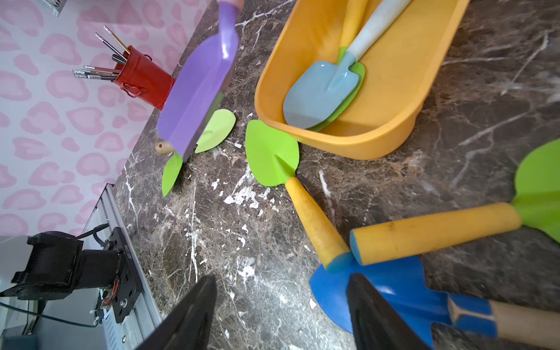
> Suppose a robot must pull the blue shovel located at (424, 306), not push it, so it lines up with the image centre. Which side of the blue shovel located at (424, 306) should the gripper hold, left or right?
Left.
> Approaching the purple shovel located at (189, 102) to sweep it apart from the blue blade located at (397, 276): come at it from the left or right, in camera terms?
Right.
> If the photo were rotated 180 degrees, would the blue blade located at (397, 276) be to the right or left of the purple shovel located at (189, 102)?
Left.
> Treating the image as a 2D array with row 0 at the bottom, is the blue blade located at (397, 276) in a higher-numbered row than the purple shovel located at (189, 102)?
No.
